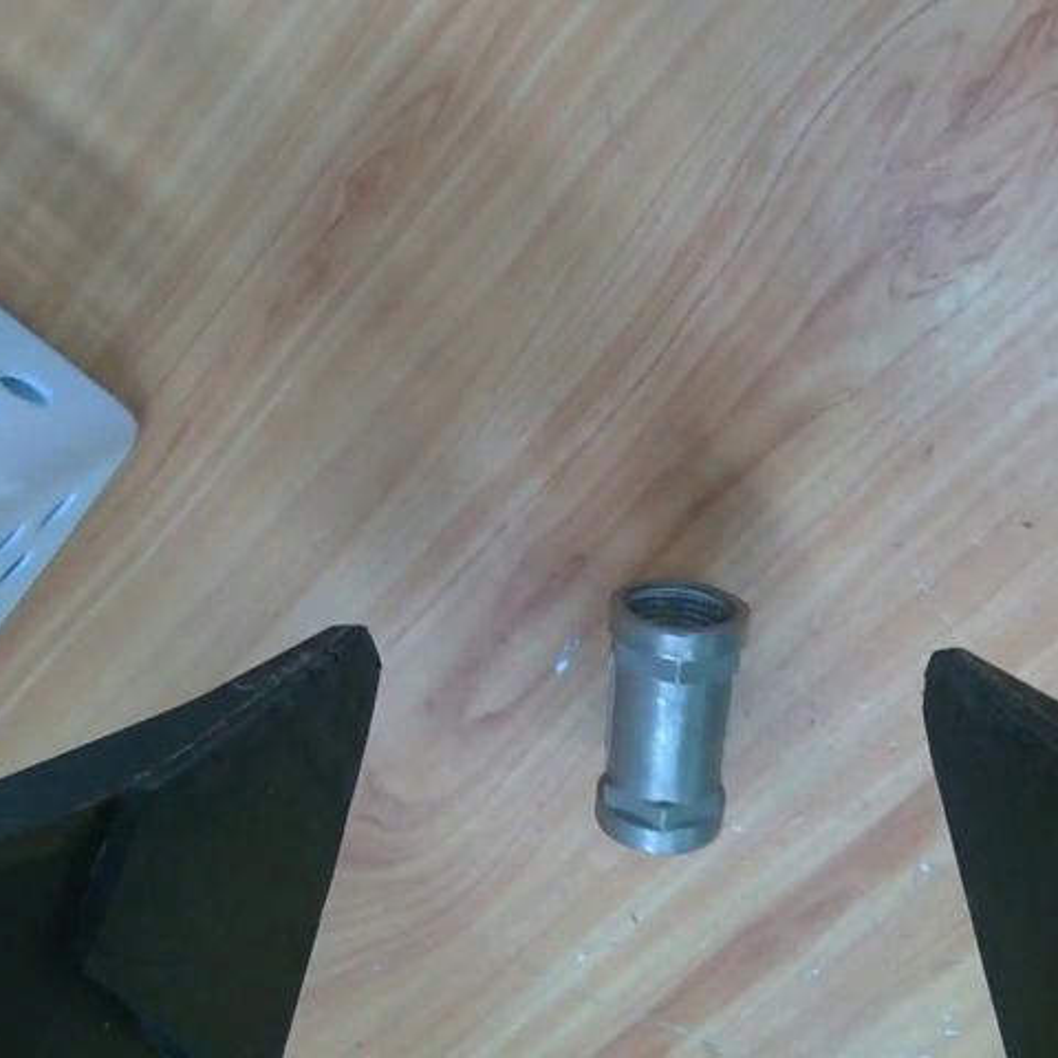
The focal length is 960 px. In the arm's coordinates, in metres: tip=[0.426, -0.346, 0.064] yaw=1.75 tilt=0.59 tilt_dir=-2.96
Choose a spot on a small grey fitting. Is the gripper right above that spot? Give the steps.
Small grey fitting: at (677, 618)
Going straight down, the gripper lands at: (650, 604)
Error right in the image ≈ 0.006 m
Error up in the image ≈ -0.002 m
Image right, in the arm's axes = (cos(yaw), sin(yaw)) = (cos(1.75), sin(1.75)) = (-0.178, 0.984)
Image up, in the arm's axes = (-sin(yaw), cos(yaw)) = (-0.984, -0.178)
Move = error right × image right + error up × image up = 0.006 × (-0.178, 0.984) + (-0.002) × (-0.984, -0.178) = (0.001, 0.006) m
Goal = tip + move = (0.426, -0.346) + (0.001, 0.006) = (0.427, -0.340) m
Distance to move = √(0.001² + 0.006²) = 0.006 m
Lined up (within 0.02 m)? 0.006 < 0.02, so yes
